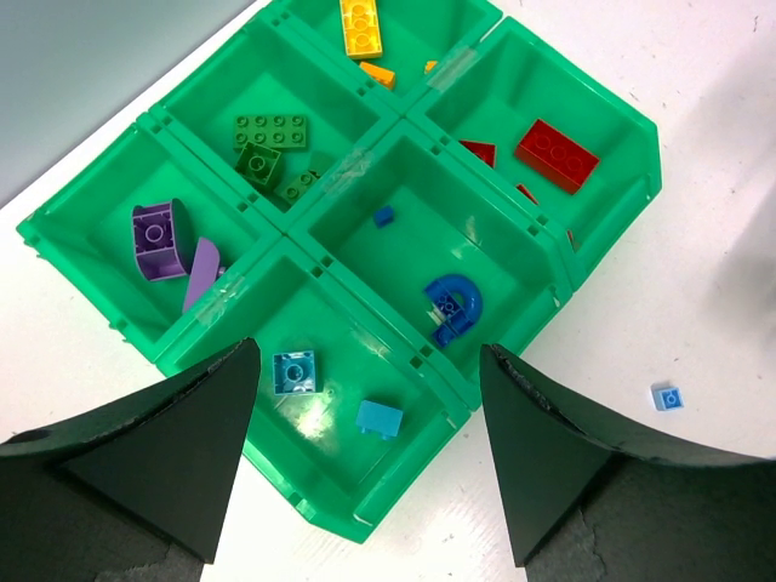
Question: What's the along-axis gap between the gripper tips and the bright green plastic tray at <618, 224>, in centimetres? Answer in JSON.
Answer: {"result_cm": 19.7}

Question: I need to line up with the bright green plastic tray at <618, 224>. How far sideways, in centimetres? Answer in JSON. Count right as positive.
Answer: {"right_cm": 18.5}

